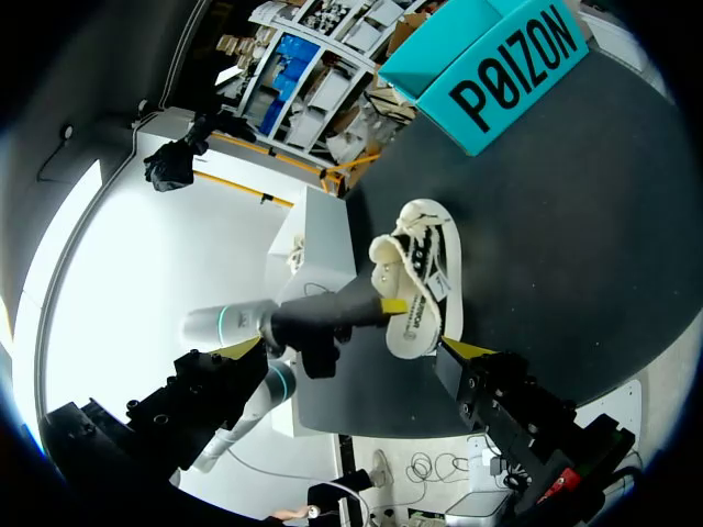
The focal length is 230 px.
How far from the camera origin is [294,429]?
1003 mm

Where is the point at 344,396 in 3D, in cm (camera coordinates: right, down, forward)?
(-2.1, 31.9, 47.7)

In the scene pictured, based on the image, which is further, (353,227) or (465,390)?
(353,227)

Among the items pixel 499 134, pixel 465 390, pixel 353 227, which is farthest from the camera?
pixel 353 227

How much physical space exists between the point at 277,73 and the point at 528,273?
2648mm

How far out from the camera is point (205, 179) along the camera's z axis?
171.1 centimetres

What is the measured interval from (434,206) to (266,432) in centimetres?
171.0

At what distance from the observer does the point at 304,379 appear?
2.190 feet

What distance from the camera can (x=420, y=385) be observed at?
1.067 feet

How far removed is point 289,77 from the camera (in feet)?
5.20

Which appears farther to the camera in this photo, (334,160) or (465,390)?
(334,160)

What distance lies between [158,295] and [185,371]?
1756 millimetres

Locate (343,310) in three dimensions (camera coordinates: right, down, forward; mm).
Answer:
(-14, 69, 322)

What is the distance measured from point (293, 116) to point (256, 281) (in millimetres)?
1584

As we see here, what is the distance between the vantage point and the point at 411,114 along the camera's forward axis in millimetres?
1520

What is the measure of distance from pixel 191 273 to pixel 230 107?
2016mm

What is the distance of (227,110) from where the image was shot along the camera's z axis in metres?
2.02

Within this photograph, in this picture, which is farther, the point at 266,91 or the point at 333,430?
the point at 266,91

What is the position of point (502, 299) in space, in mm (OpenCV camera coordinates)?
(196, 50, 257)

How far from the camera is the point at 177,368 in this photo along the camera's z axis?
64 mm

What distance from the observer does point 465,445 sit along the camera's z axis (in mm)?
757

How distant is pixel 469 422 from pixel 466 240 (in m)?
0.31

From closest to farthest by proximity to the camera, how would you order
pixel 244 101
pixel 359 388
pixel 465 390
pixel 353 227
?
pixel 465 390 < pixel 359 388 < pixel 353 227 < pixel 244 101
